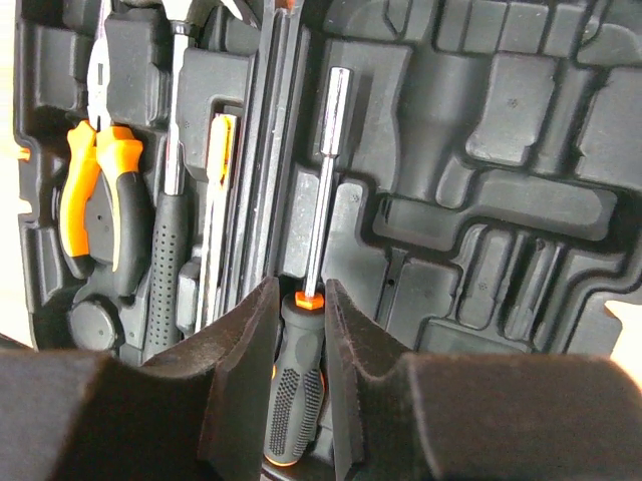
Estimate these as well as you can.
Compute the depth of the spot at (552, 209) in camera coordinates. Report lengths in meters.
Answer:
0.158
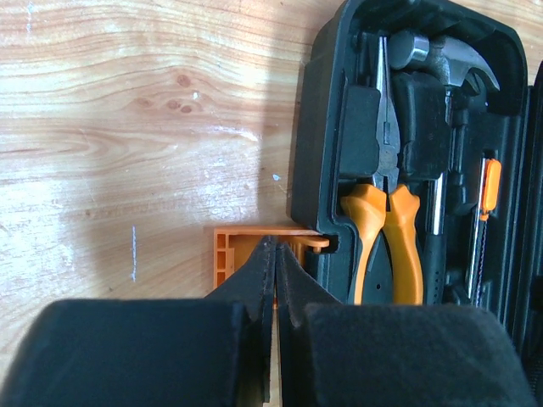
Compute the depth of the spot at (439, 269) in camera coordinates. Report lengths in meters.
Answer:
0.182
